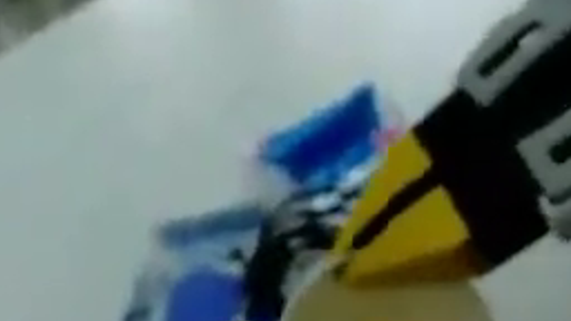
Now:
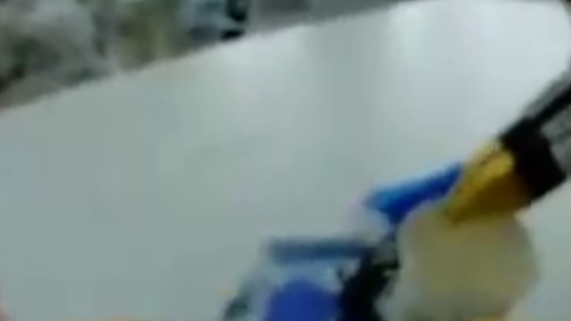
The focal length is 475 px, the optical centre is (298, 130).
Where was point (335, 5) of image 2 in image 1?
out of view
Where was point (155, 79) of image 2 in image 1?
[34, 49]
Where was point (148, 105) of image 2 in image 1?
[28, 82]
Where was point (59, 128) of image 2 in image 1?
out of view
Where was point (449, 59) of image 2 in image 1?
out of view
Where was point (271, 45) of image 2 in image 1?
out of view
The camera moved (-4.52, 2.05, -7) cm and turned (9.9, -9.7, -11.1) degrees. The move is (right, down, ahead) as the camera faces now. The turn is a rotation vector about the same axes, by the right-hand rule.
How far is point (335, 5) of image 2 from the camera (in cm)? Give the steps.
Match in image 1: out of view, so can't triangulate
Depth by eye ≈ 186.0 cm
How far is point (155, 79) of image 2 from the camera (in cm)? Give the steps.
Match in image 1: (34, 49)
Lens distortion: too large to triangulate
Depth by eye ≈ 110.2 cm
